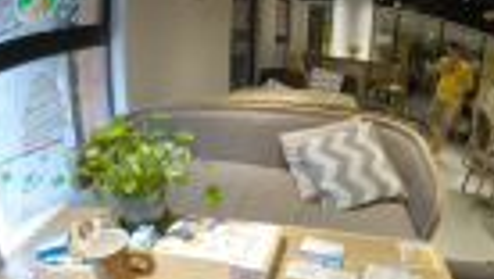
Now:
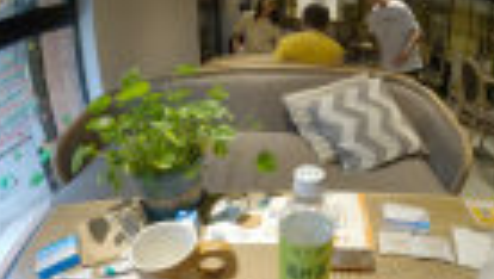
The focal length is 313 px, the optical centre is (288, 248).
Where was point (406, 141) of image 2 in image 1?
[384, 184]
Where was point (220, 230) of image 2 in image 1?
[169, 244]
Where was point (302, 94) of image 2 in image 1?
[298, 134]
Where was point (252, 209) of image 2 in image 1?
[199, 230]
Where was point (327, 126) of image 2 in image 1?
[311, 166]
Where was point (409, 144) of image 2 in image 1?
[388, 188]
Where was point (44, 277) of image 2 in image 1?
[40, 257]
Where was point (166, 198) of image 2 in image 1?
[134, 214]
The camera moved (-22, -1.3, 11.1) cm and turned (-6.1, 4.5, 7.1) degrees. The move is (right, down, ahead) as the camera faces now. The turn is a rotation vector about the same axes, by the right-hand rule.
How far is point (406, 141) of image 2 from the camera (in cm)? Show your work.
Same point in image 1: (384, 184)
Lens distortion: too large to triangulate
Depth ~ 121.9 cm
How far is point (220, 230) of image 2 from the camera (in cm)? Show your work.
Same point in image 1: (169, 244)
Lens distortion: too large to triangulate
Depth ~ 57.9 cm
